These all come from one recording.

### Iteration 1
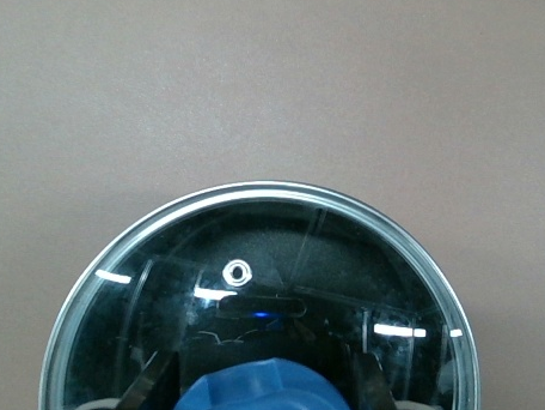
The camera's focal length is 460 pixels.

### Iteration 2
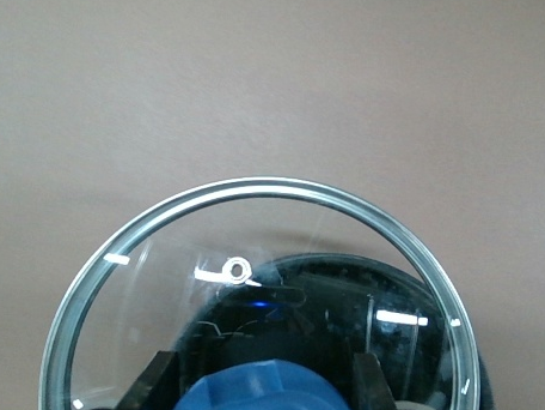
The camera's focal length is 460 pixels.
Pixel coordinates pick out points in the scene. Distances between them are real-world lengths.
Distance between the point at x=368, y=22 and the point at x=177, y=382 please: 26.4 cm
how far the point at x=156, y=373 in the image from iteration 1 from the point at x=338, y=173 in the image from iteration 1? 16.5 cm
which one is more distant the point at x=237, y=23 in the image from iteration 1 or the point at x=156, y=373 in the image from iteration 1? the point at x=237, y=23 in the image from iteration 1
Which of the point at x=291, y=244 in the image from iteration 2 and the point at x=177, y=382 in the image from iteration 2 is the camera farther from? the point at x=291, y=244 in the image from iteration 2
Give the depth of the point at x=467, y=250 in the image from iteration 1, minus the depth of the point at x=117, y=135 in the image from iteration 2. -4.3 cm
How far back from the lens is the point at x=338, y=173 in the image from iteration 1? 27.3 cm
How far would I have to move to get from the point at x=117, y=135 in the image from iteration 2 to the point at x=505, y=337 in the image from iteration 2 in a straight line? 29.9 cm
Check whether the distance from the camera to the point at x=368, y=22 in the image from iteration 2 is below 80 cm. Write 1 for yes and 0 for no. 1
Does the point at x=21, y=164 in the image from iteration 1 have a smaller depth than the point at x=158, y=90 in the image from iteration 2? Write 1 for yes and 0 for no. 1
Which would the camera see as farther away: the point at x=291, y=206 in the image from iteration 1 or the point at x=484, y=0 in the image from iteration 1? the point at x=484, y=0 in the image from iteration 1
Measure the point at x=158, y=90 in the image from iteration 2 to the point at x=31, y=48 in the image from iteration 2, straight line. 9.0 cm
